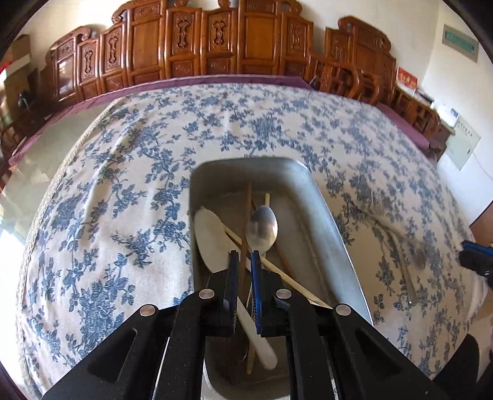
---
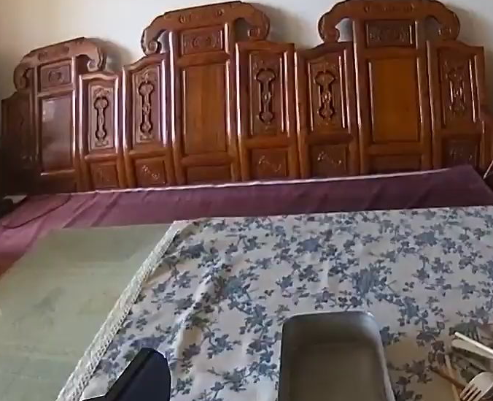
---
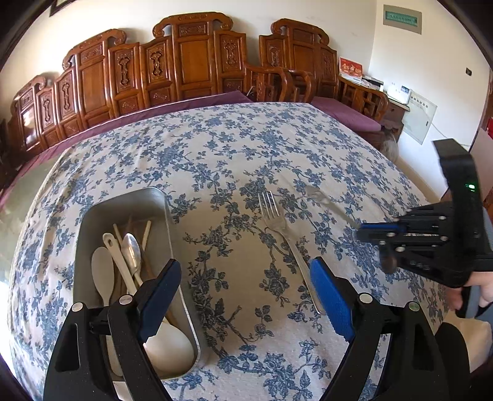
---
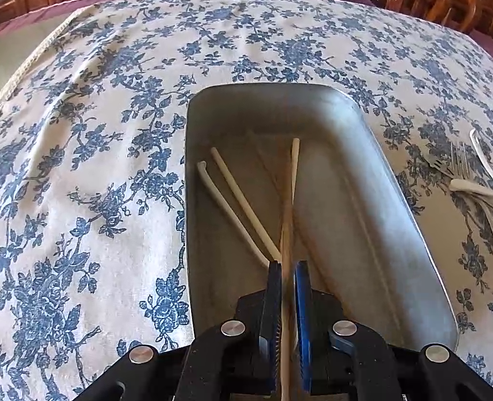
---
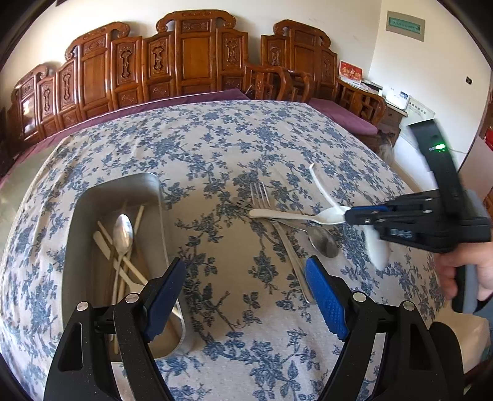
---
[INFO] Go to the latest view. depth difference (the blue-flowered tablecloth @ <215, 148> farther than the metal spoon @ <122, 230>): 17.6 cm
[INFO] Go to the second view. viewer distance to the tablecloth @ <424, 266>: 73.8 cm
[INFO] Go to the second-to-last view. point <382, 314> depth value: 16.6 cm
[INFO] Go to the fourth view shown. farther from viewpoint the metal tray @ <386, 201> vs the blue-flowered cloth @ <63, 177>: the blue-flowered cloth
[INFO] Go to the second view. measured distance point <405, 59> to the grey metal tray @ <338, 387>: 133.1 cm
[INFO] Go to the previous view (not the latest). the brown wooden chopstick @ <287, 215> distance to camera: 20.2 cm
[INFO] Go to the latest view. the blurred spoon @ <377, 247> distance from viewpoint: 17.8 cm
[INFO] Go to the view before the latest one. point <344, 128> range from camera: 22.0 cm
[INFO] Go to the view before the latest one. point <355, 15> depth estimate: 46.8 cm
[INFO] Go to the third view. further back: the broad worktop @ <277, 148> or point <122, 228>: the broad worktop @ <277, 148>
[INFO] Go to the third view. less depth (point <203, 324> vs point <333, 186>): point <203, 324>
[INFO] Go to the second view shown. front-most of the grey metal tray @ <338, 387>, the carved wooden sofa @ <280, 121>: the grey metal tray
